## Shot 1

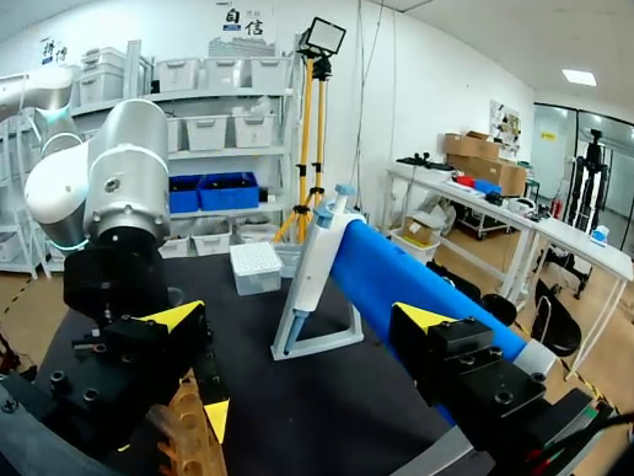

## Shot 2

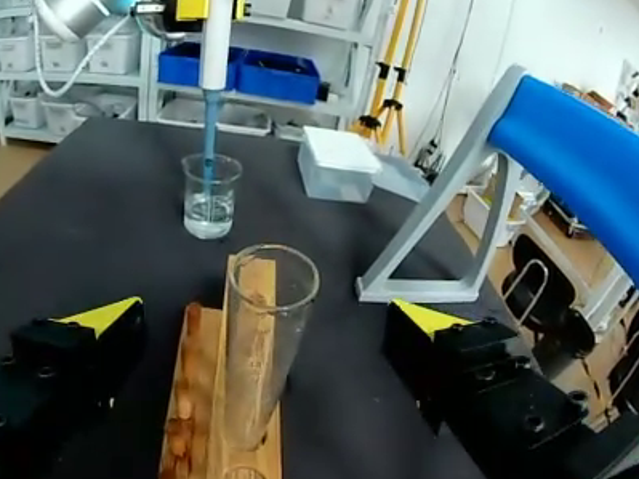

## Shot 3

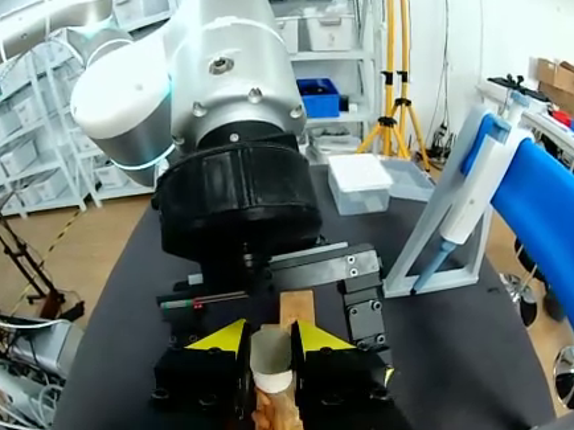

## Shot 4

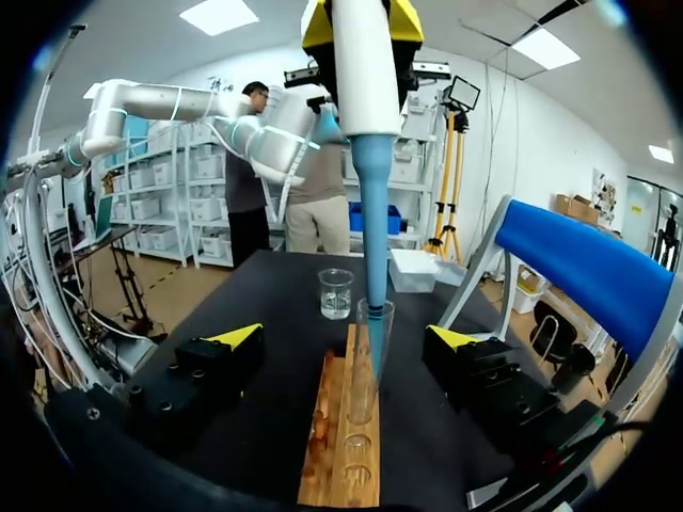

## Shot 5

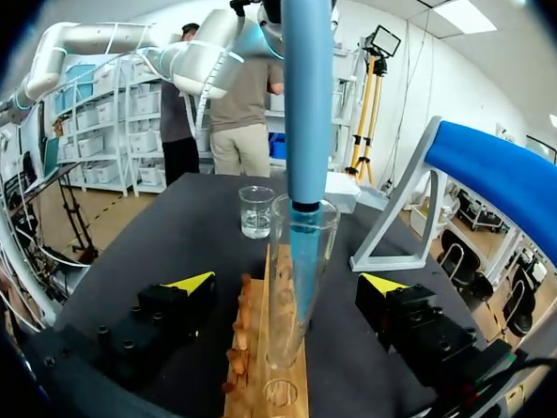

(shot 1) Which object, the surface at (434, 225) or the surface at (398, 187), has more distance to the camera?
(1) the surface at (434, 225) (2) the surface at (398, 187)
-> (2) the surface at (398, 187)
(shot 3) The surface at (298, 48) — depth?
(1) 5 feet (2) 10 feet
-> (1) 5 feet
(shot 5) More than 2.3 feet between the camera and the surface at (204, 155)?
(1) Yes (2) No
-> (1) Yes
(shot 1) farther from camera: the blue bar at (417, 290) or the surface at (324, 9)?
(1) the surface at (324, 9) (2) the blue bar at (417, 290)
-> (1) the surface at (324, 9)
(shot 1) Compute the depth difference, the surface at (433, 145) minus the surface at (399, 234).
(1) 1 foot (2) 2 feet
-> (2) 2 feet
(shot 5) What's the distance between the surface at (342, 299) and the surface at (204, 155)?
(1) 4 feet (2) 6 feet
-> (2) 6 feet
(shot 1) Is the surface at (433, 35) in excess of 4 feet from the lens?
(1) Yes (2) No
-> (1) Yes
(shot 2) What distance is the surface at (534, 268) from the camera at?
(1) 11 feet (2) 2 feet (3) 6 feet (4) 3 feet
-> (4) 3 feet
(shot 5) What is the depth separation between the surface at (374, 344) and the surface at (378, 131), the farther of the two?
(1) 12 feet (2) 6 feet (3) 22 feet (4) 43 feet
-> (2) 6 feet
